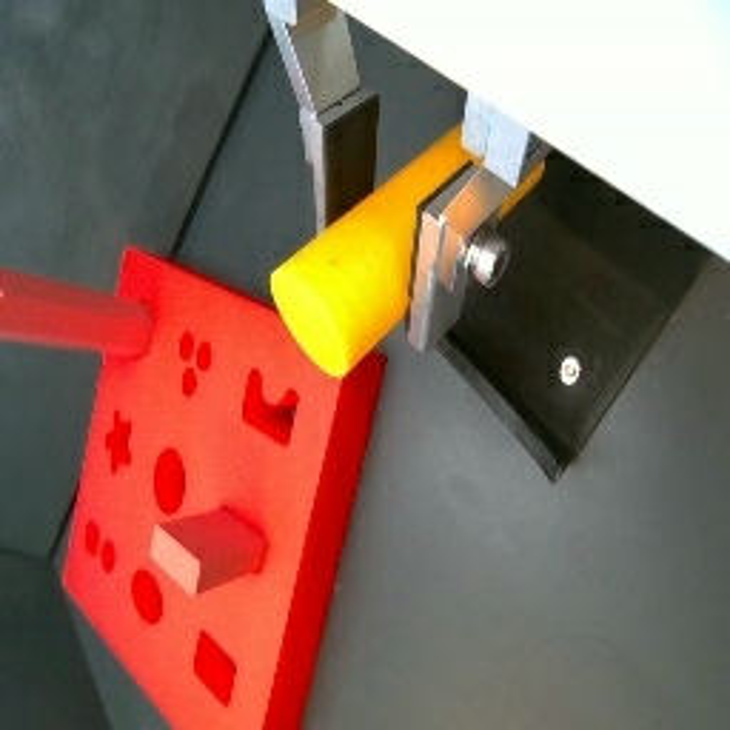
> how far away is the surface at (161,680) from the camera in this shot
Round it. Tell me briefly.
Its depth is about 13 inches.
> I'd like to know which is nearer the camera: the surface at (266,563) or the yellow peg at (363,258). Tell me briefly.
The yellow peg at (363,258), by the look of it.
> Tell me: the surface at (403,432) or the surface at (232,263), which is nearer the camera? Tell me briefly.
The surface at (403,432) is the nearer one.
